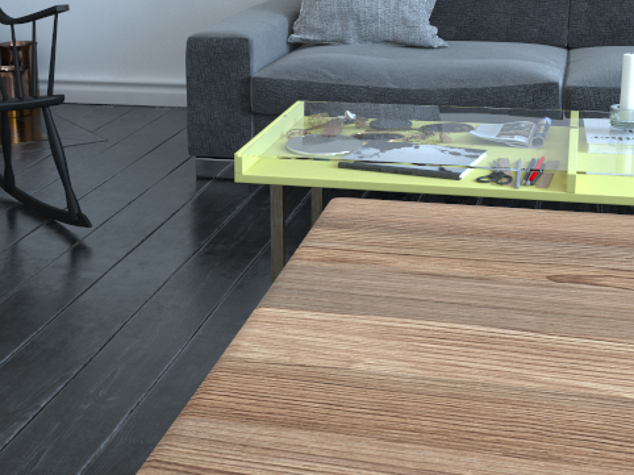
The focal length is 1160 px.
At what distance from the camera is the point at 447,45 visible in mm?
4008

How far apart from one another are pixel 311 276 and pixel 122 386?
1546 millimetres

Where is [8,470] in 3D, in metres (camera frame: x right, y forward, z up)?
(-0.53, 1.99, -0.41)

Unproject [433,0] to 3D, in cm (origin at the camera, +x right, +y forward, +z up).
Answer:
(40, 406, 82)

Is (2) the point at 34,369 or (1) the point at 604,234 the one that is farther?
(2) the point at 34,369

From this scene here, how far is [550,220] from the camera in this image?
0.97 metres

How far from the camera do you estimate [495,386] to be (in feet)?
2.23

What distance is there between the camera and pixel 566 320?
0.77m

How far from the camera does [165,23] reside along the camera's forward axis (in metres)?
4.91

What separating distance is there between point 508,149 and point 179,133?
6.43m

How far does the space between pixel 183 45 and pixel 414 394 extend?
439 cm

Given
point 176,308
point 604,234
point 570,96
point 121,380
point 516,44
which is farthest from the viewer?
point 516,44

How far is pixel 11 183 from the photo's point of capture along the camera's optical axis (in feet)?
11.8

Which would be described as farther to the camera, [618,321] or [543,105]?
[543,105]

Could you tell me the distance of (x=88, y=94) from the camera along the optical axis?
5056 mm

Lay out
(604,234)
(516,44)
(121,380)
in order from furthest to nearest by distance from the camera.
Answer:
(516,44), (121,380), (604,234)

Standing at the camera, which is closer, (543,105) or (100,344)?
(100,344)

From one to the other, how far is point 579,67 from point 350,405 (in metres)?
3.25

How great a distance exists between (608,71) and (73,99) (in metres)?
2.48

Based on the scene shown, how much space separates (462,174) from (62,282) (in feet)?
3.46

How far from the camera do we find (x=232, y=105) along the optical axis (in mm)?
3737

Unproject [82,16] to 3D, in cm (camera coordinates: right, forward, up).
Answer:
(-103, 498, 97)

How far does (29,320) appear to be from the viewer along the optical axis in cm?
264
